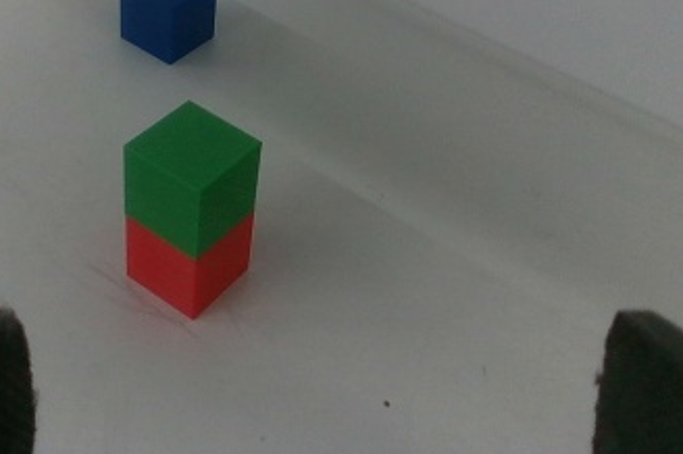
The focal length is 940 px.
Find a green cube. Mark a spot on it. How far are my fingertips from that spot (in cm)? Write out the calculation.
Where the fingertips would meet: pixel (315, 379), depth ≈ 11.9 cm
Green cube: pixel (194, 159), depth ≈ 47.1 cm
Forward = object depth − fingertip depth = 47.1 − 11.9 = 35.2 cm
Right of the fingertips ≈ -3.9 cm
Down from the fingertips ≈ -1.5 cm
Distance = √(forward² + right² + down²) = √(35.2² + (-3.9)² + (-1.5)²) = 35.4 cm
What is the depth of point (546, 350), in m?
0.528
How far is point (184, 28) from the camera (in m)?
0.684
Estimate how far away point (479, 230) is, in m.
0.597
